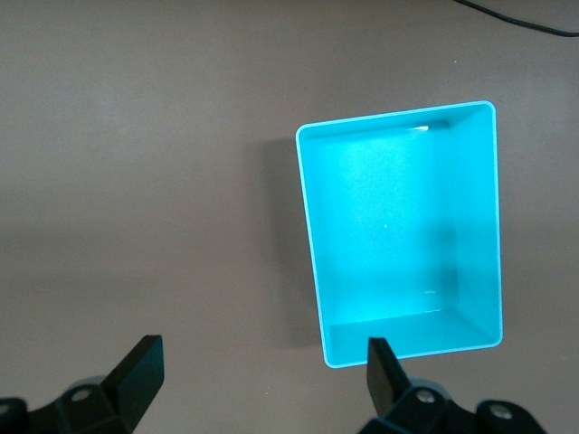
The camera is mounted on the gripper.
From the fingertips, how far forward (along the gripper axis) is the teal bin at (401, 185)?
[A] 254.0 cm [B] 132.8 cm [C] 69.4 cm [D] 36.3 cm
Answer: D
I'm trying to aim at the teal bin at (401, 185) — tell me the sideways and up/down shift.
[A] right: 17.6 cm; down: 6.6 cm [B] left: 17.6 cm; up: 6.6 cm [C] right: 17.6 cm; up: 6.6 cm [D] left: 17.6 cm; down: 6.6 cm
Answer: C
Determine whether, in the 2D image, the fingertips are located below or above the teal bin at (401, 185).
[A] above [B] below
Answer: B
